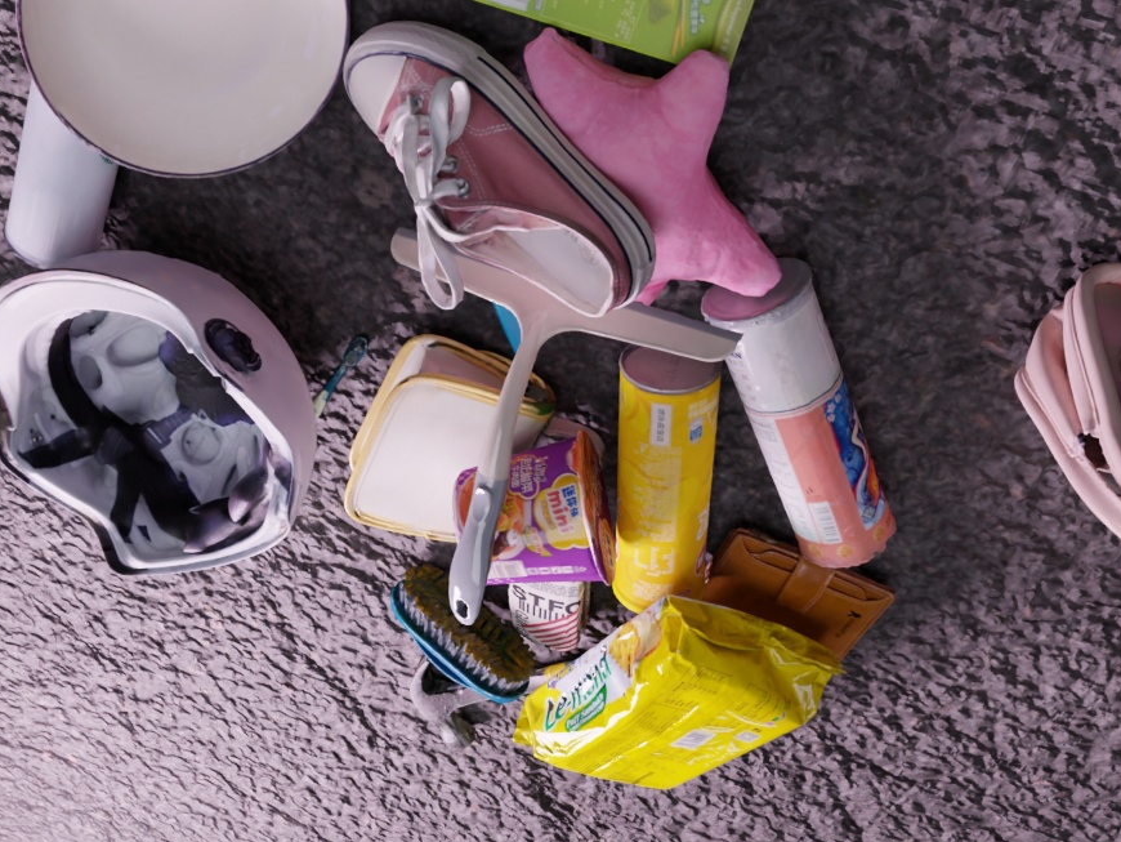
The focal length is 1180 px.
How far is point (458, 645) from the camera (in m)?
0.98
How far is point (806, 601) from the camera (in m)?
0.90
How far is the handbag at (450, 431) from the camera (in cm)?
89.7
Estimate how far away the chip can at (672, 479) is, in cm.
85.4
